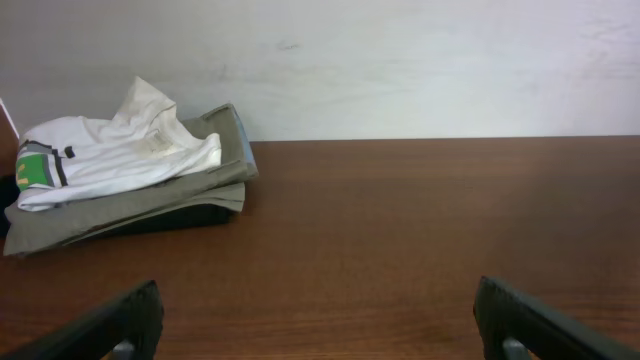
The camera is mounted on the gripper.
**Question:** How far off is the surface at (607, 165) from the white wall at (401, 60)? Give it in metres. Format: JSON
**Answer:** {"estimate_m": 0.383}

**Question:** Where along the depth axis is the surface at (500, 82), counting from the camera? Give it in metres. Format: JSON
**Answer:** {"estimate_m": 0.579}

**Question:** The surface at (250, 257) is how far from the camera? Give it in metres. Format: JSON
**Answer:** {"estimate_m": 0.352}

